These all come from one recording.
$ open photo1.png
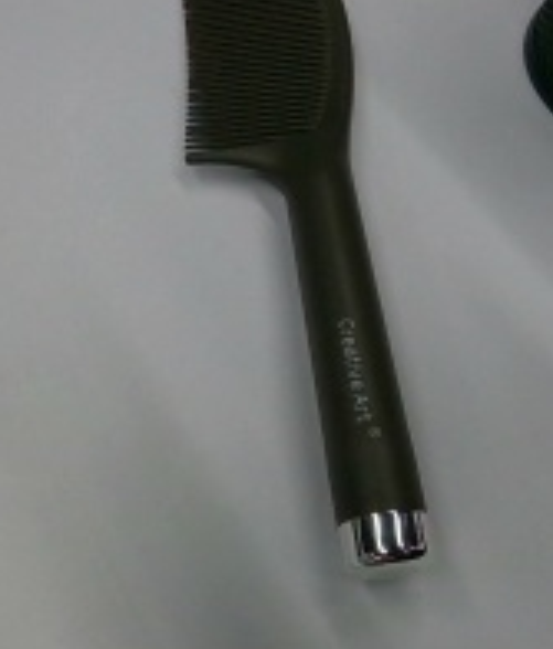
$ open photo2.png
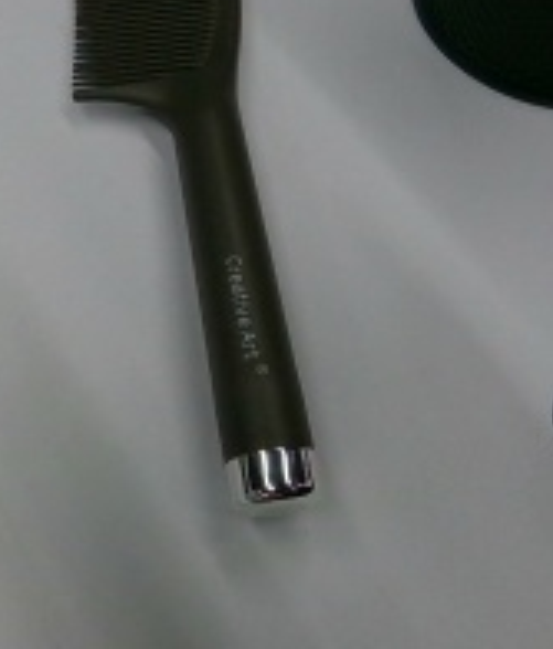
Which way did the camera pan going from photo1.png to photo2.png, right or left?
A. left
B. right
B.
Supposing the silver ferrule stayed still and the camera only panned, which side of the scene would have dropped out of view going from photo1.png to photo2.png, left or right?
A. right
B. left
B.
